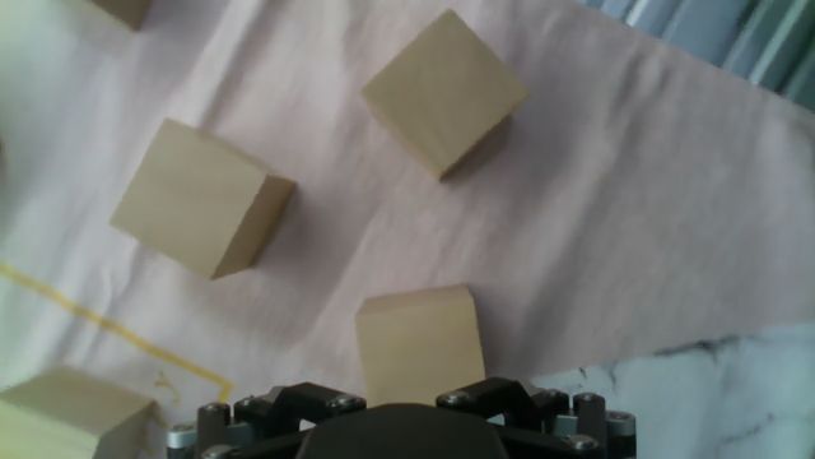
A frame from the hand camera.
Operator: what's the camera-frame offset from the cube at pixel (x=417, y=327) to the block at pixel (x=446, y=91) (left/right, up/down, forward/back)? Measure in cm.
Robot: right by 1, up by 11, back by 0
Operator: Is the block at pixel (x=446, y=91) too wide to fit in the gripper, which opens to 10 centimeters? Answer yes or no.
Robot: no
